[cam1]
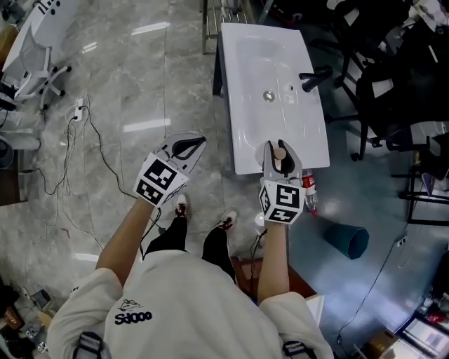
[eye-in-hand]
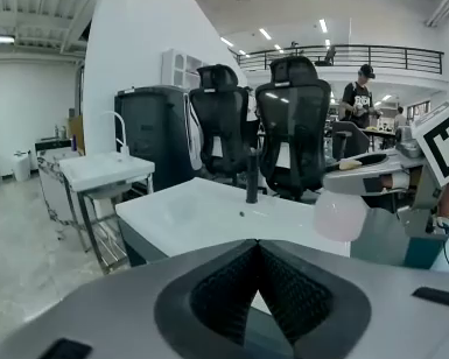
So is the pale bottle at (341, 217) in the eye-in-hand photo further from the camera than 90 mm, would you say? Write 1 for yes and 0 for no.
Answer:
1
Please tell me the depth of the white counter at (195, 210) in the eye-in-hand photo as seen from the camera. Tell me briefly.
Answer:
I'd estimate 618 mm.
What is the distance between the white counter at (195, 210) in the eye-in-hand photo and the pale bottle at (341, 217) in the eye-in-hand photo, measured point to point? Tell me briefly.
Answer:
Around 489 mm.
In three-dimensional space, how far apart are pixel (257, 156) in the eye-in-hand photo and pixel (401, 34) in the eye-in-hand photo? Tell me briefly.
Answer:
Around 7271 mm, point to point.
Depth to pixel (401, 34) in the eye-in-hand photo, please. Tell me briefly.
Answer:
2613 mm from the camera.
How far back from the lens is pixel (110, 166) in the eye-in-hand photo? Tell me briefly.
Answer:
Somewhere near 1053 mm.
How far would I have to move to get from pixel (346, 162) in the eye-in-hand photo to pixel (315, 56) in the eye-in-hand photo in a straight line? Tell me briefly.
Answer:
Somewhere around 6536 mm.
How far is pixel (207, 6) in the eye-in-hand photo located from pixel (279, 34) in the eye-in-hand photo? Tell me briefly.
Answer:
I'd say 3297 mm.
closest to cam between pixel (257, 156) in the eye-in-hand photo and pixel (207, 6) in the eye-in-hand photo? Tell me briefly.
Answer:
Closer: pixel (257, 156) in the eye-in-hand photo
